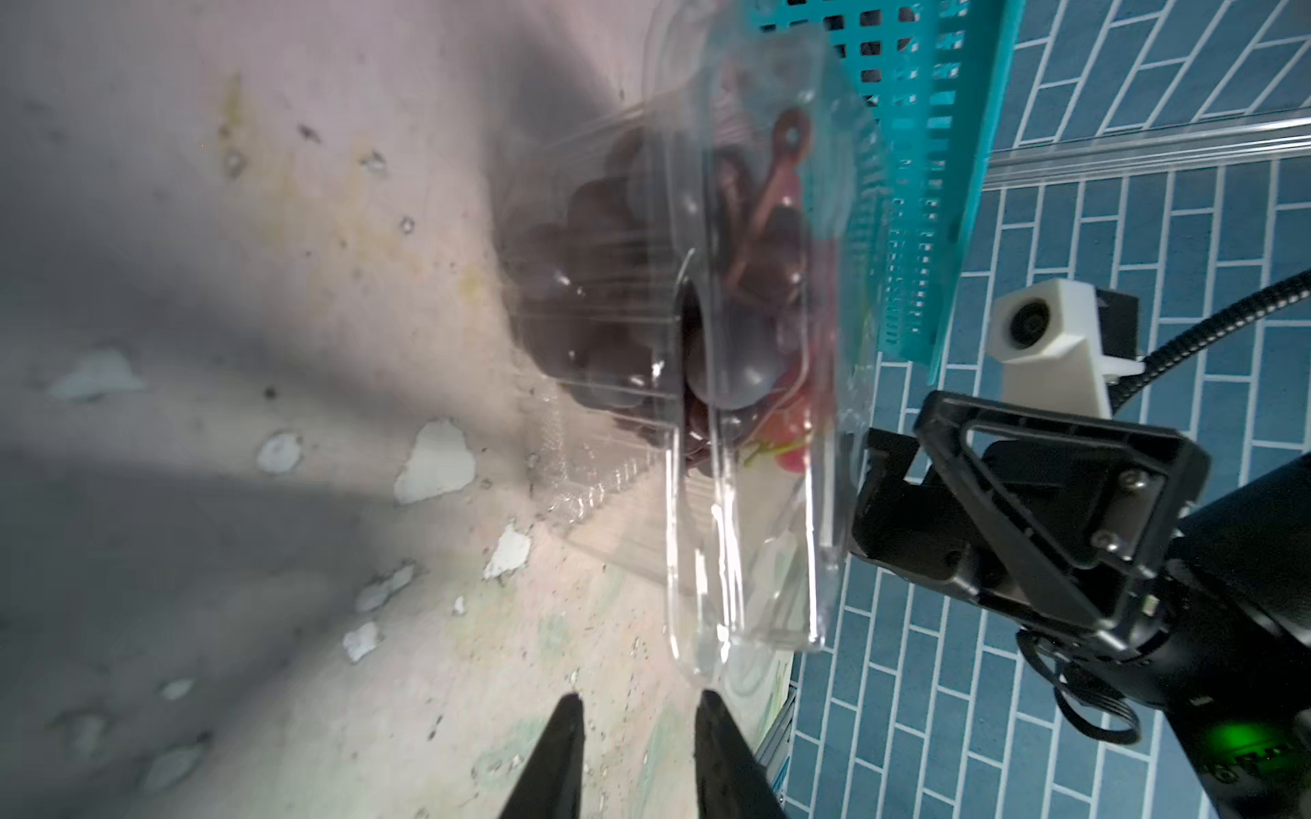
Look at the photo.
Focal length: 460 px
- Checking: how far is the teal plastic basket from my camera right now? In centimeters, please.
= 18
